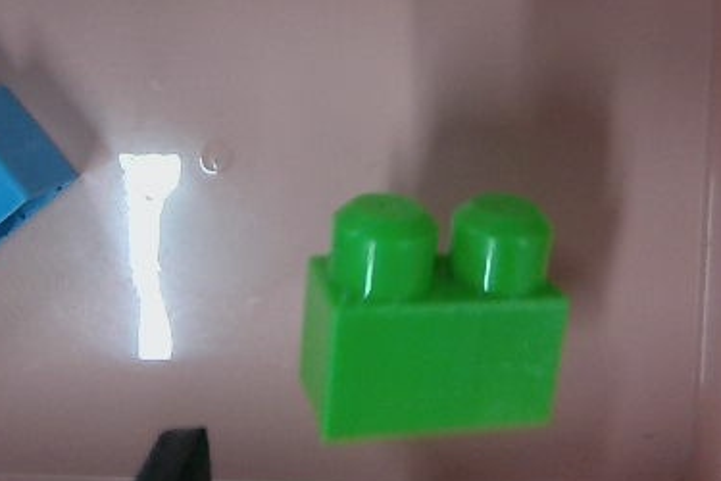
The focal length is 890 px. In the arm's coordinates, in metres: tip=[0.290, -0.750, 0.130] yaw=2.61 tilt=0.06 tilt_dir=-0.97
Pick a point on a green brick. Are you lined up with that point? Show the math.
Green brick: at (422, 343)
Where the gripper would land: (476, 363)
Gap right in the picture ≈ -0.012 m
Gap up in the picture ≈ 0.006 m
Picture right, in the arm's axes = (cos(yaw), sin(yaw)) = (cos(2.61), sin(2.61)) = (-0.862, 0.507)
Picture up, in the arm's axes = (-sin(yaw), cos(yaw)) = (-0.507, -0.862)
Move = gap right × picture right + gap up × picture up = -0.012 × (-0.862, 0.507) + 0.006 × (-0.507, -0.862) = (0.007, -0.011) m
Target = tip + move = (0.290, -0.750) + (0.007, -0.011) = (0.297, -0.761) m
Length of the move = √(0.007² + (-0.011)²) = 0.013 m
Lined up (within 0.02 m)? 0.013 < 0.02, so yes
